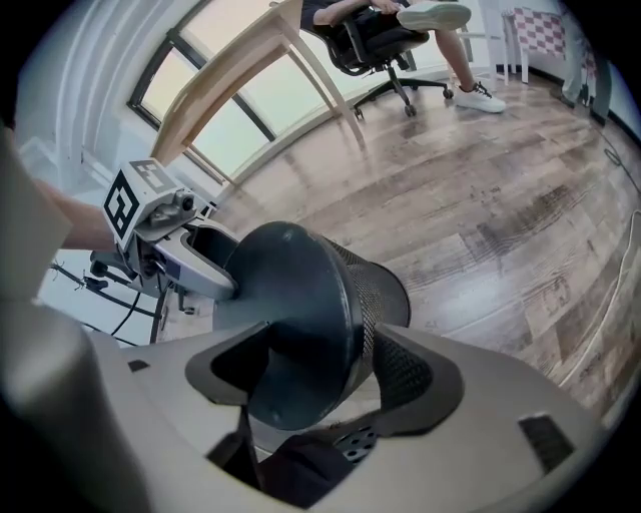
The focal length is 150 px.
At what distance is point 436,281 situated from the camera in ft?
0.952

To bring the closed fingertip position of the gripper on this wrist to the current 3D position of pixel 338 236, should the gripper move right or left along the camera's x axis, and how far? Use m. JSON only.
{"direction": "right", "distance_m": 0.056}

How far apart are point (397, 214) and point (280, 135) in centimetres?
154.7

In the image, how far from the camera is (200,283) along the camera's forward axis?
11.6 cm

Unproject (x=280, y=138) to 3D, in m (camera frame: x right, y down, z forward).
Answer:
(-0.406, -1.102, 1.239)

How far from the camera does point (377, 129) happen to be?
66.8 cm

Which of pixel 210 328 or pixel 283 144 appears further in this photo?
pixel 283 144

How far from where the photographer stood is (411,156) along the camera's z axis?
473 mm

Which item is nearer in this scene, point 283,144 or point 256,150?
point 283,144

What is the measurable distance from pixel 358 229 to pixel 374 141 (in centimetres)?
52.5

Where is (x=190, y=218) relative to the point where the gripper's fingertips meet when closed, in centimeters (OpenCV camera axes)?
(-16.8, -9.7, 5.4)

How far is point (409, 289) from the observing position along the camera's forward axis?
0.315 meters

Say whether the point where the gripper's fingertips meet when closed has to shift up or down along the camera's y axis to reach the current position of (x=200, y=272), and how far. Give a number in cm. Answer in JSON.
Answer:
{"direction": "up", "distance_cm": 3.5}

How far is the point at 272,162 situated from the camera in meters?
1.202

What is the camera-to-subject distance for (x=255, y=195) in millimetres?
1024

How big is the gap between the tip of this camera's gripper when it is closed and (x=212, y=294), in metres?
0.099

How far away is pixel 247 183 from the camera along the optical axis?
51.15 inches

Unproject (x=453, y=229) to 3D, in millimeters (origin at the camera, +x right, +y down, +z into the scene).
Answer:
(328, -56, 309)

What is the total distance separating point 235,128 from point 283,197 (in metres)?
1.325

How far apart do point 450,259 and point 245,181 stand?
5.568 feet

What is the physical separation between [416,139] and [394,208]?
0.405 m

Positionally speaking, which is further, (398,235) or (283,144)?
(283,144)

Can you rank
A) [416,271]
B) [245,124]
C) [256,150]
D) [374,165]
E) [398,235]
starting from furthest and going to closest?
[256,150]
[245,124]
[374,165]
[398,235]
[416,271]

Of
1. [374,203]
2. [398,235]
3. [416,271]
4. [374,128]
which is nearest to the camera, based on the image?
[416,271]

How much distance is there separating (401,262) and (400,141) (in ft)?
1.856

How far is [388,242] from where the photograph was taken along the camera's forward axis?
15.30 inches

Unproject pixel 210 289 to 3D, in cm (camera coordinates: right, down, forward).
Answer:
(-10.4, 3.4, 12.0)
